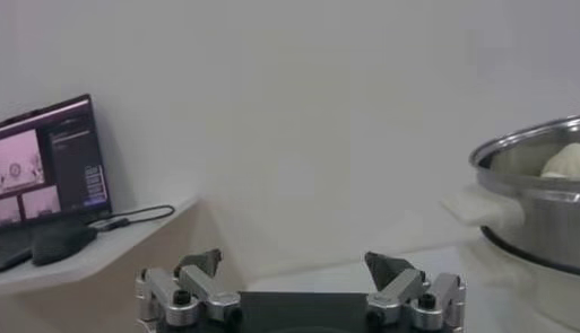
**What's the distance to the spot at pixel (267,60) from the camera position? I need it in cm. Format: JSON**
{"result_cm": 73.3}

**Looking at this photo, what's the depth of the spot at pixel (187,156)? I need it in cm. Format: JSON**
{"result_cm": 79.1}

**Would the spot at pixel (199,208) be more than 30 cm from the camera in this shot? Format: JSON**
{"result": true}

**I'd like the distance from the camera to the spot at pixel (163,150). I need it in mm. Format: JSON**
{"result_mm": 804}

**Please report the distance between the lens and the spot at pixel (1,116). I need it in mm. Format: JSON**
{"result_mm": 901}

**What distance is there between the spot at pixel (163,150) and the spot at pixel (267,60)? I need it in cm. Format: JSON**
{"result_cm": 29.8}

